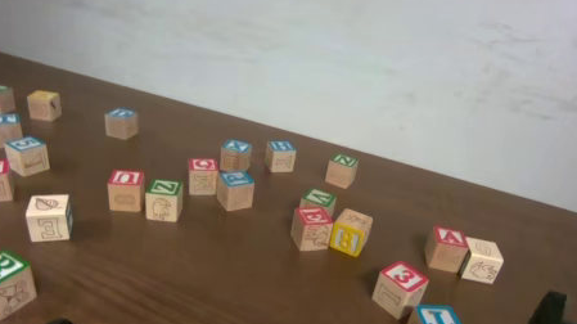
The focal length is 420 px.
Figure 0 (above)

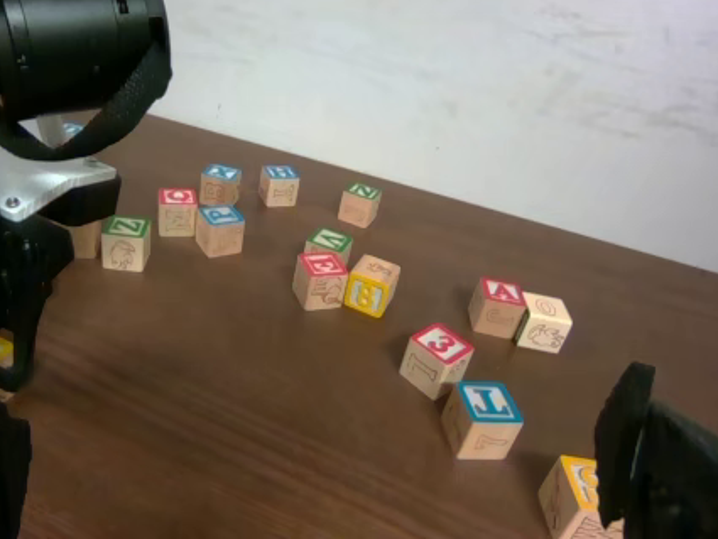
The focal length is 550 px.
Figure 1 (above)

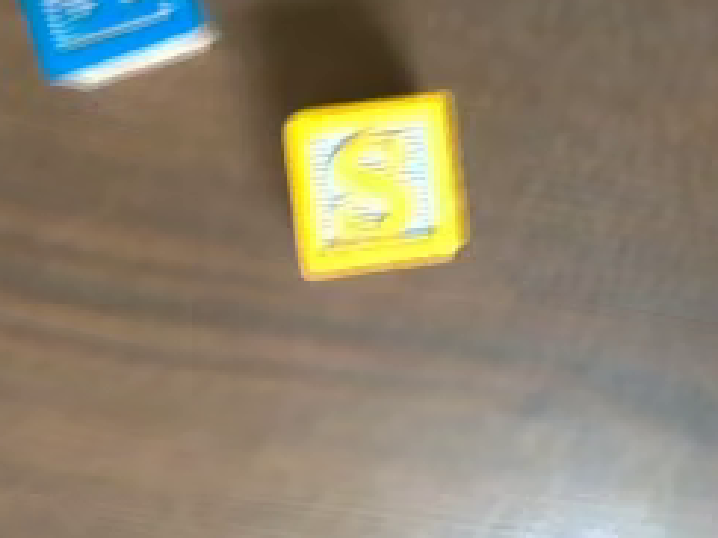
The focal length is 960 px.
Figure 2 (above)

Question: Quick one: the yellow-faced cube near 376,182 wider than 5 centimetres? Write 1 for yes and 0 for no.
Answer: 0

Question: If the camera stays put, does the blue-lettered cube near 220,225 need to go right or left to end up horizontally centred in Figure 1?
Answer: Right

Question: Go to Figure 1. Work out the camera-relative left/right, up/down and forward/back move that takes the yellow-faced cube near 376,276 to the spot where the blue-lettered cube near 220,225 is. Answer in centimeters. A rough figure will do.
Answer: 12 centimetres left, 4 centimetres up, 3 centimetres forward

